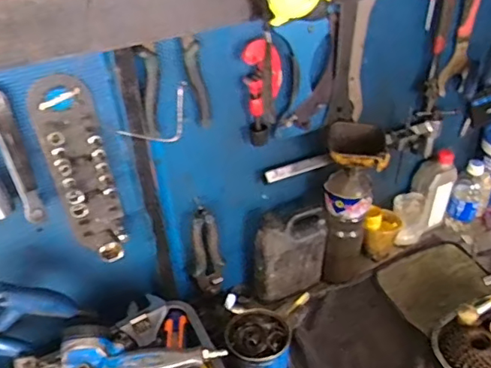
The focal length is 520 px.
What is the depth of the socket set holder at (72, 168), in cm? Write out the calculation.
Opposite edges: (51, 75), (113, 262)
Real size ~ 25.0 cm
Size in the image = sqrt((113 - 51)**2 + (262 - 75)**2) = 197 px
Depth = focal length * real size / size in the image = 520 * 25.0 / 197 = 66.0 cm
